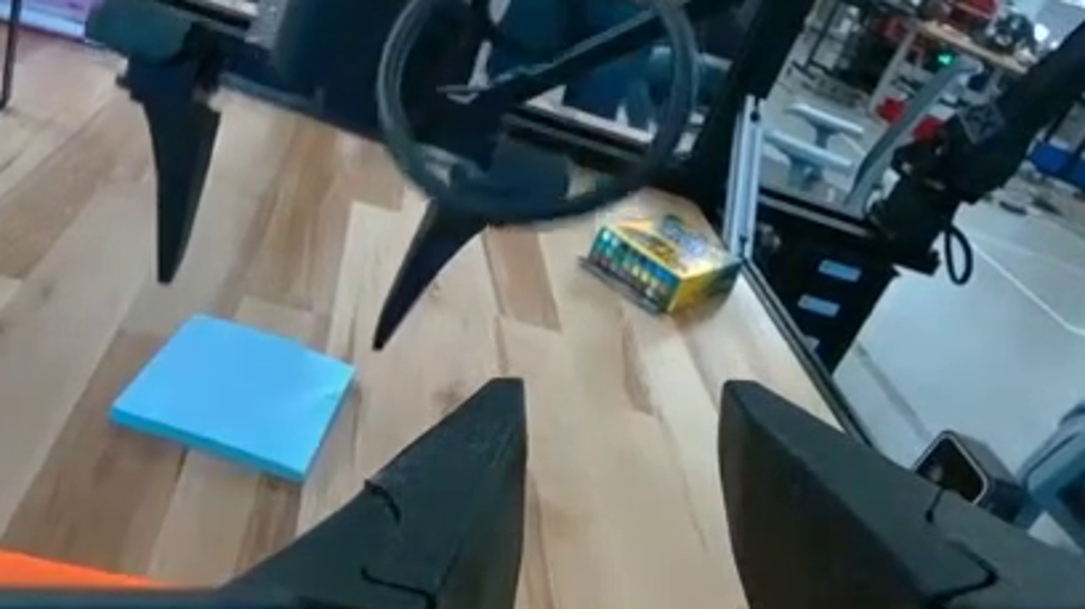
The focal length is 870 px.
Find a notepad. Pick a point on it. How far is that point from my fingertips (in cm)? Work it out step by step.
Where the fingertips would meet: pixel (639, 425), depth ~ 11.0 cm
Notepad: pixel (238, 394), depth ~ 35.6 cm
Forward = object depth - fingertip depth = 35.6 - 11.0 = 24.6 cm
Right of the fingertips ~ -14.3 cm
Down from the fingertips ~ 3.1 cm
Distance = sqrt(forward**2 + right**2 + down**2) = sqrt(24.6**2 + (-14.3)**2 + 3.1**2) = 28.6 cm
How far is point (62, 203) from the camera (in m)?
0.441
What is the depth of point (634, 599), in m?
0.346
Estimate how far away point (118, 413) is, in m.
0.327
